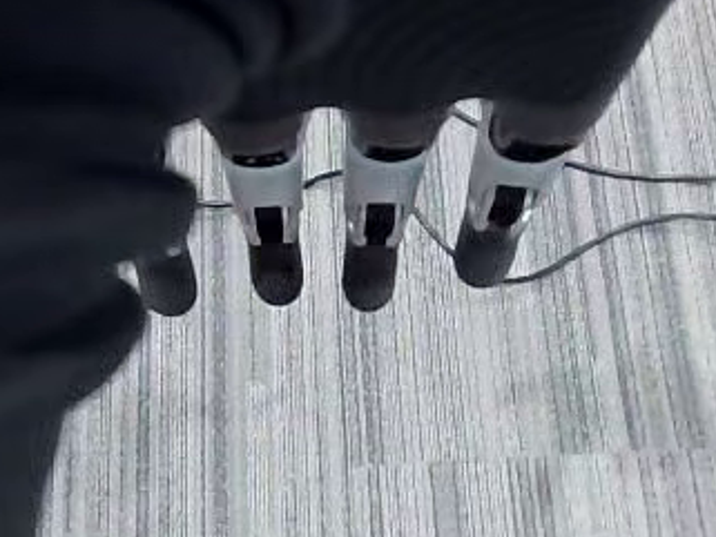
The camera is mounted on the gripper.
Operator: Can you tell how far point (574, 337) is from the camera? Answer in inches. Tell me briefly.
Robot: Point (574, 337) is at a depth of 26.9 inches.
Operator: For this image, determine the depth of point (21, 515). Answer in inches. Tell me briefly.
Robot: In camera coordinates, point (21, 515) has a depth of 3.8 inches.
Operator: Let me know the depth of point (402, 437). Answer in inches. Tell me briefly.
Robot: Seen from the camera, point (402, 437) lies at a depth of 25.1 inches.
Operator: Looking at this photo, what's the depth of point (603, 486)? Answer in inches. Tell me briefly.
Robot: The depth of point (603, 486) is 25.1 inches.
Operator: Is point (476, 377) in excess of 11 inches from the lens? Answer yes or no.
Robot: Yes.
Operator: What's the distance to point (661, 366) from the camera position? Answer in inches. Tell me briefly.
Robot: Point (661, 366) appears at a camera distance of 26.6 inches.
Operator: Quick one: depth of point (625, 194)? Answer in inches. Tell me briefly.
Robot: The camera sees point (625, 194) at a depth of 30.0 inches.
